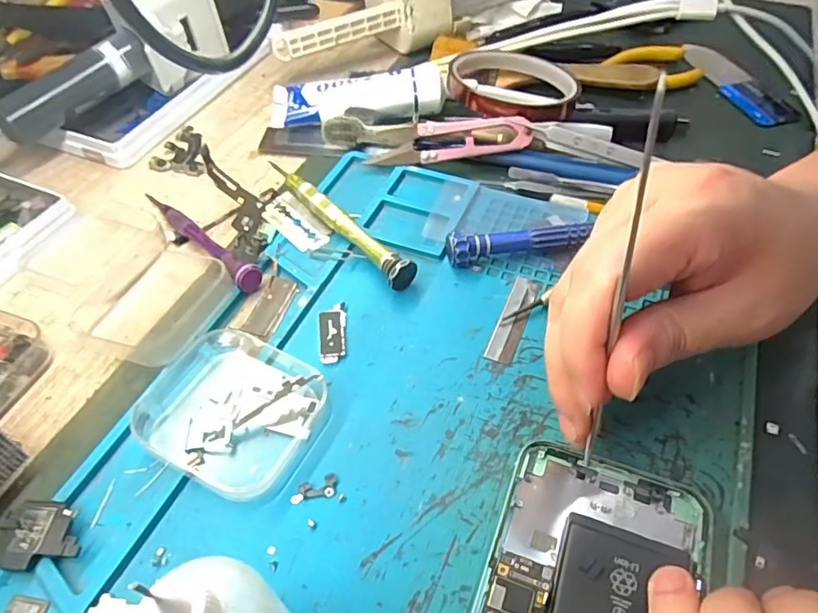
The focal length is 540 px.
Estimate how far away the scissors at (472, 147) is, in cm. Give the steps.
Opposite edges: (370, 156), (530, 144)
Real span across the line of sight ~ 9.7 cm
Span in pixels = sqrt((530 - 370)**2 + (156 - 144)**2) = 160 px
Depth = focal length * real span / span in pixels = 540 * 9.7 / 160 = 32.7 cm
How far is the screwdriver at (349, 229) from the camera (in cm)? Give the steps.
Opposite edges: (270, 163), (416, 275)
Real span across the line of sight ~ 10.0 cm
Span in pixels = sqrt((416 - 270)**2 + (275 - 163)**2) = 184 px
Depth = focal length * real span / span in pixels = 540 * 10.0 / 184 = 29.3 cm
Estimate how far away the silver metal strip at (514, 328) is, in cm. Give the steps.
Opposite edges: (530, 279), (494, 363)
Real span across the line of sight ~ 4.5 cm
Span in pixels = sqrt((530 - 494)**2 + (363 - 279)**2) = 91 px
Depth = focal length * real span / span in pixels = 540 * 4.5 / 91 = 26.7 cm
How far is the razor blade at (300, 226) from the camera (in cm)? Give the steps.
Opposite edges: (274, 198), (324, 247)
Real span across the line of sight ~ 3.8 cm
Span in pixels = sqrt((324 - 274)**2 + (247 - 198)**2) = 70 px
Depth = focal length * real span / span in pixels = 540 * 3.8 / 70 = 29.3 cm
